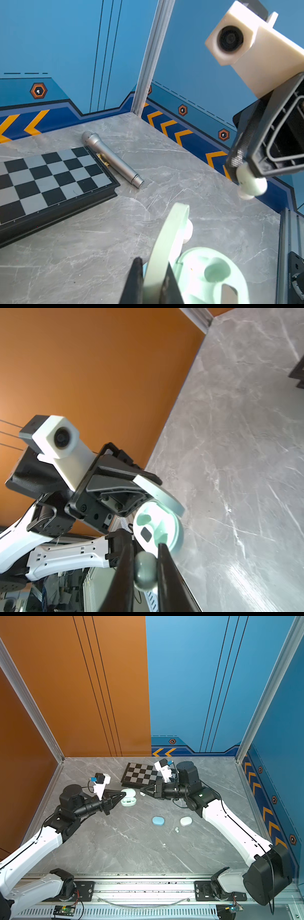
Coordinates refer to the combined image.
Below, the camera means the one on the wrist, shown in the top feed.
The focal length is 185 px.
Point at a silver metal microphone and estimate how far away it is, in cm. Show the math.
Location: (111, 158)
Opposite edges: (83, 132), (141, 184)
Size in the image = sqrt((141 - 83)^2 + (184 - 132)^2) = 78 px
Physical size ≈ 22.8 cm
Depth = focal length * physical size / size in the image = 185 * 22.8 / 78 = 54.1 cm
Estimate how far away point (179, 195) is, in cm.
54.6
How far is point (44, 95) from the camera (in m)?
0.533
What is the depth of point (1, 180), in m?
0.357
